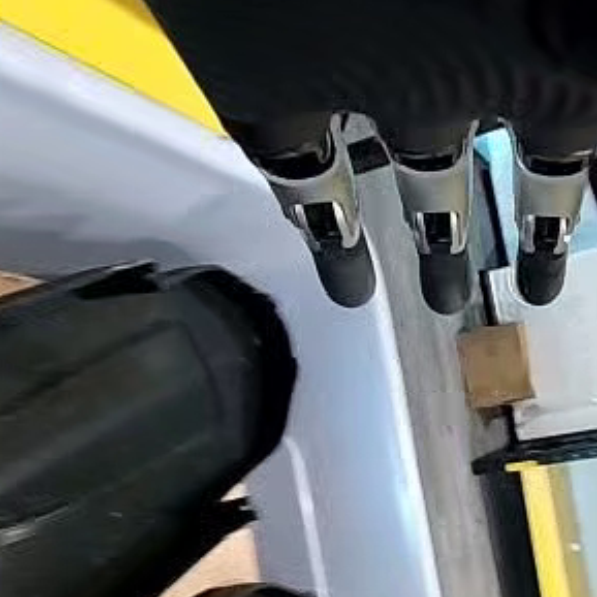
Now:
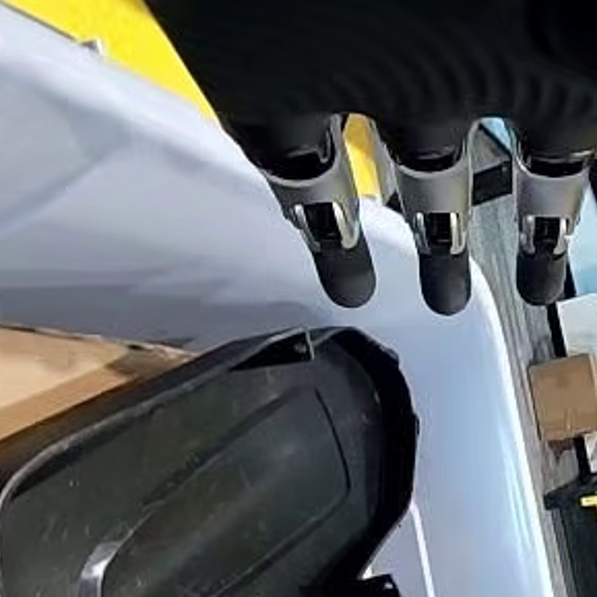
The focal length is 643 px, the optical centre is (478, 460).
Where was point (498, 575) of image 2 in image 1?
[375, 512]
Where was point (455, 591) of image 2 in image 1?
[335, 527]
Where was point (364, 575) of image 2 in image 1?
[223, 498]
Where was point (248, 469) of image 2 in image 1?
[109, 395]
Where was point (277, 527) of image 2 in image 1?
[140, 452]
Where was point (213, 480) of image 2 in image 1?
[69, 402]
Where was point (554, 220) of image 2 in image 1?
on the gripper
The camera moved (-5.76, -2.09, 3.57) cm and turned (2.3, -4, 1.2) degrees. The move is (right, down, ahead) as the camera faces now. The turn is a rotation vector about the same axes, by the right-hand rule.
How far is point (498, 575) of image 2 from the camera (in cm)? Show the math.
Match in image 1: (375, 512)
Lens distortion: small
Without the rotation = (375, 512) rotated by (-2.3, 4, -1.2) degrees = (422, 539)
Shift in x = 422 - 498 = -76 px
Pixels from centre = 422 - 478 = -56 px
Depth = (focal length * move right - pixels from centre * move ahead) / shift = (643 * (-5.76) - (-56) * 3.57) / (-76) = (-3703.68 - (-199.92)) / (-76) = -3503.76 / (-76) = 46.1 cm
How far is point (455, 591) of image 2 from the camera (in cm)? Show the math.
Match in image 1: (335, 527)
Lens distortion: small
Without the rotation = (335, 527) rotated by (-2.3, 4, -1.2) degrees = (383, 555)
Shift in x = 383 - 455 = -72 px
Pixels from centre = 383 - 478 = -95 px
Depth = (focal length * move right - pixels from centre * move ahead) / shift = (643 * (-5.76) - (-95) * 3.57) / (-72) = (-3703.68 - (-339.15)) / (-72) = -3364.53 / (-72) = 46.7 cm
